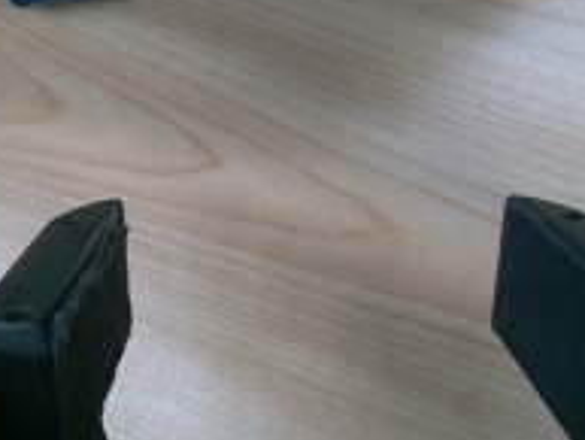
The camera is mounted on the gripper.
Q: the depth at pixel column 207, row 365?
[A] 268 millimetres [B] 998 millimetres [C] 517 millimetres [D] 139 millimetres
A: D
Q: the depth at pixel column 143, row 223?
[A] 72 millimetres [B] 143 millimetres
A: B
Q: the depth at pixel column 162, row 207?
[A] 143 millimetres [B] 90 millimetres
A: A
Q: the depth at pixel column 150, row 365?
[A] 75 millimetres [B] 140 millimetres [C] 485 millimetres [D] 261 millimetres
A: B
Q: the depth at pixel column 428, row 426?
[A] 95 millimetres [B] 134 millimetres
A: B
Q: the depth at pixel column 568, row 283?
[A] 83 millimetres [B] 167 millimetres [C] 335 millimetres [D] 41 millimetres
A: A
